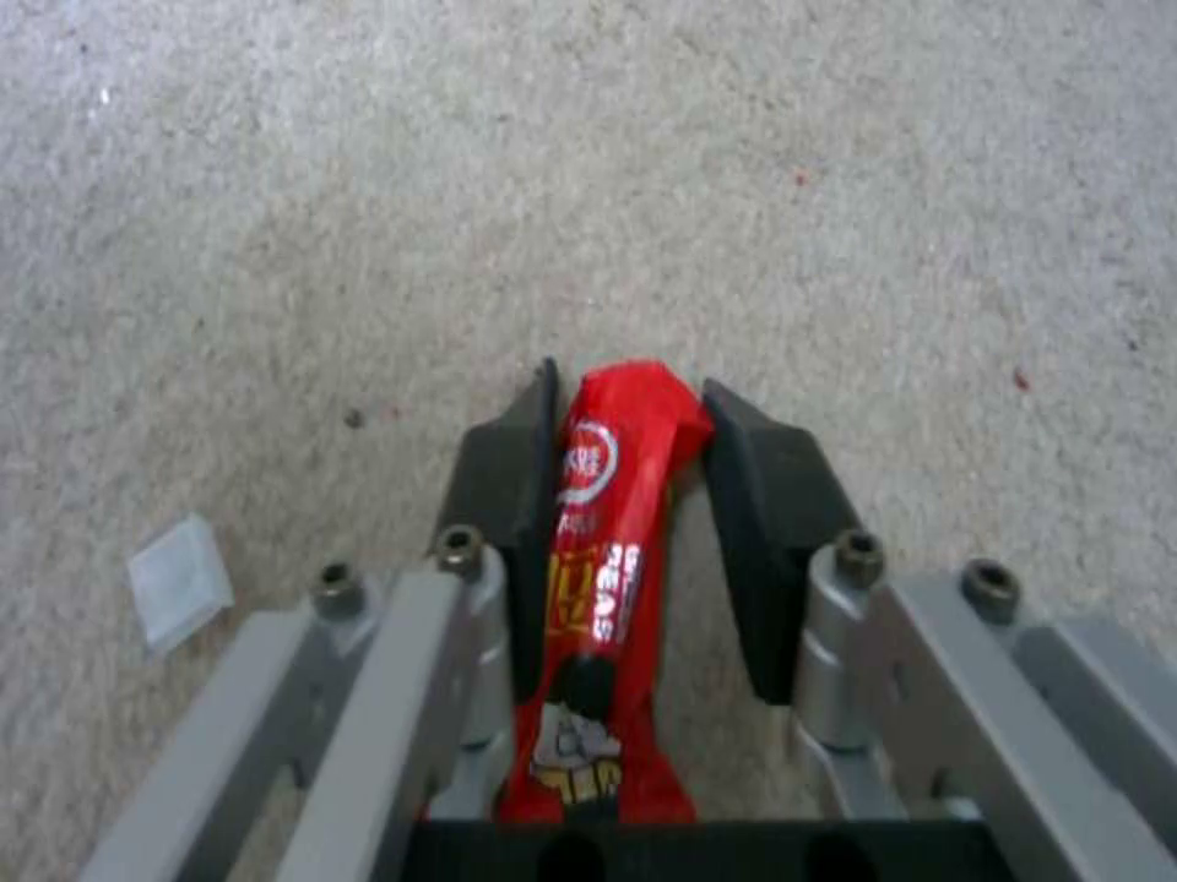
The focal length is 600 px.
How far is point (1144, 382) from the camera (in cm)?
13.5
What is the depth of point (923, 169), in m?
0.15
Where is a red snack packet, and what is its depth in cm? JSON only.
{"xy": [619, 489], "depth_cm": 10.3}
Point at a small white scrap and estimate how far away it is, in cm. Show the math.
Pixel: (180, 593)
Opposite edges: (148, 545), (206, 623)
Size in the image = sqrt((206 - 148)^2 + (623 - 545)^2) = 97 px
Real size ≈ 1.7 cm
Distance from the camera = focal length * real size / size in the image = 600 * 1.7 / 97 = 10.5 cm
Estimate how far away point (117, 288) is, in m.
0.13
